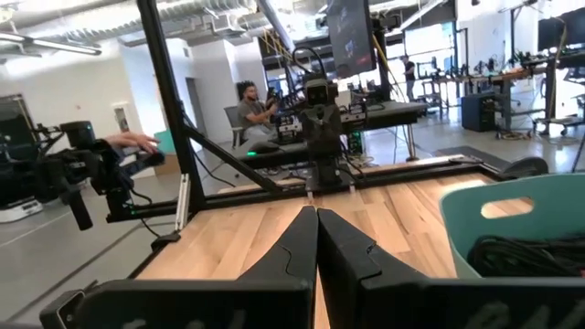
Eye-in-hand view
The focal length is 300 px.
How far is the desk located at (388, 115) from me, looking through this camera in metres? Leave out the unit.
1.07
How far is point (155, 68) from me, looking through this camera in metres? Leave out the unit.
0.73
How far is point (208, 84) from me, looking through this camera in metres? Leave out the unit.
5.63
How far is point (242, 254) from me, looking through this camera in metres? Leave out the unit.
0.54
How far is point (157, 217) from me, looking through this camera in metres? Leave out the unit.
0.82
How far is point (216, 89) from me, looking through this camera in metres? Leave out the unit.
5.61
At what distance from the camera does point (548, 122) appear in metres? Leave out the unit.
3.53
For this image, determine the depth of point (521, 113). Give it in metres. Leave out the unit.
3.91
